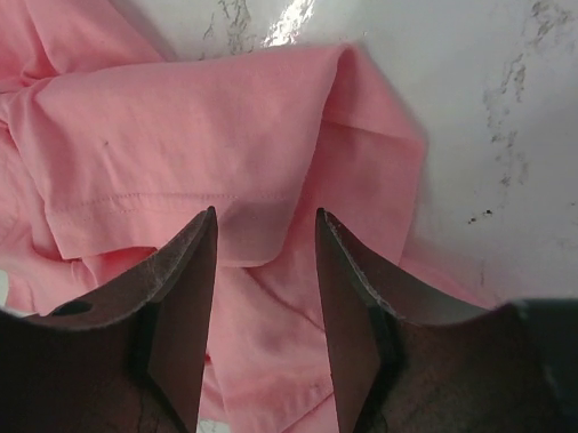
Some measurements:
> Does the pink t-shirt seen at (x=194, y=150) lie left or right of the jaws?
Left.
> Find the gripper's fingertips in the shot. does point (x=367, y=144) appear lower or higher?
Higher.
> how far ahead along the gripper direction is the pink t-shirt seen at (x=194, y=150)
~0.028 m.
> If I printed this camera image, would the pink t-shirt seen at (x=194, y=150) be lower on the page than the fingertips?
No.
